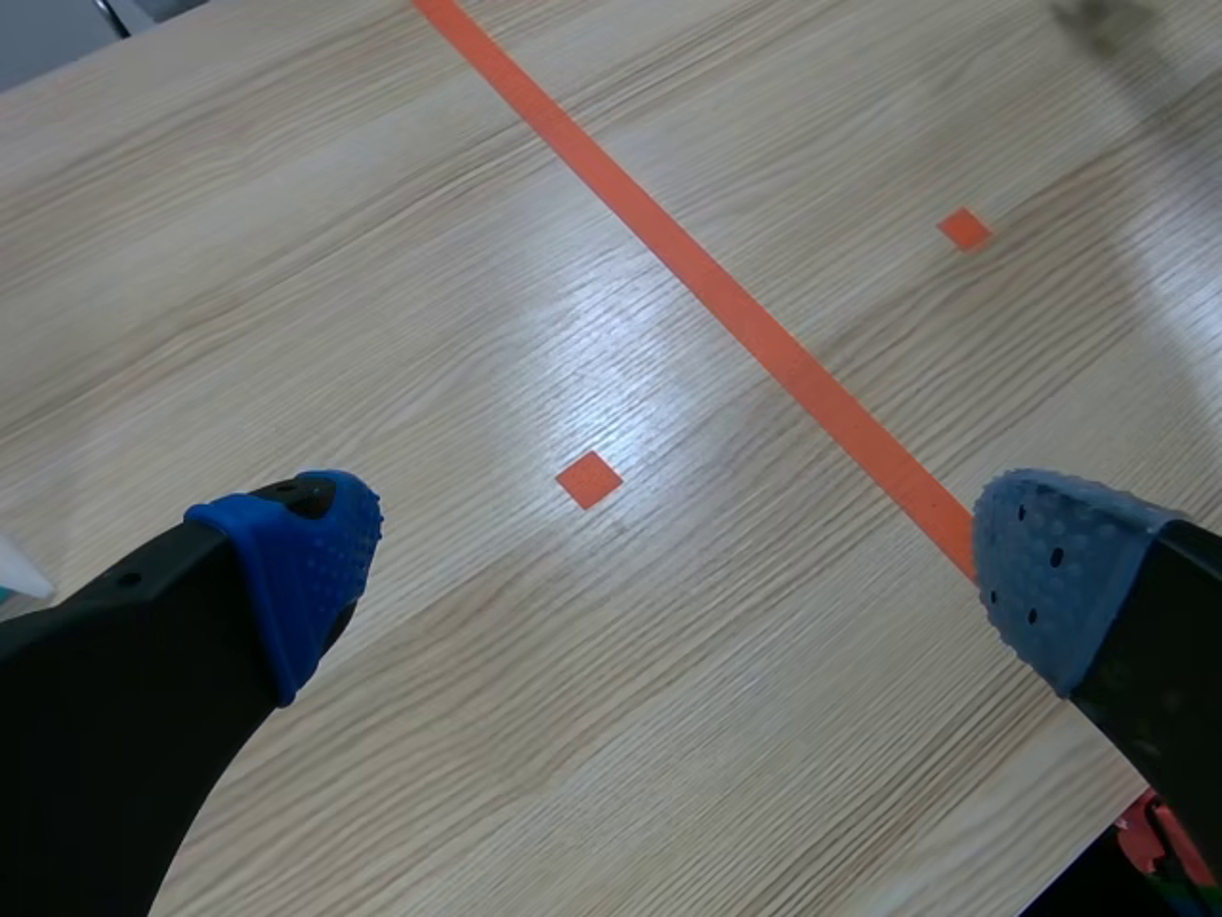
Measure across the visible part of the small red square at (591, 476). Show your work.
Actual span ≈ 2.0 cm
Endpoints: (571, 496), (606, 464)
Span in the image = √((606 - 571)² + (496 - 464)²) = 47 px
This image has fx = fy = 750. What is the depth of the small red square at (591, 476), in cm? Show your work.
Depth = focal length · actual span / span in the image = 750 · 2.0 / 47 = 31.9 cm
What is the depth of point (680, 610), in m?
0.285
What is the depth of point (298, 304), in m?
0.351
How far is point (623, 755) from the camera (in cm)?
26.5
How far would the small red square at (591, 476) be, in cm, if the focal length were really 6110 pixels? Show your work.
Depth = focal length · actual span / span in the image = 6110 · 2.0 / 47 = 260.0 cm
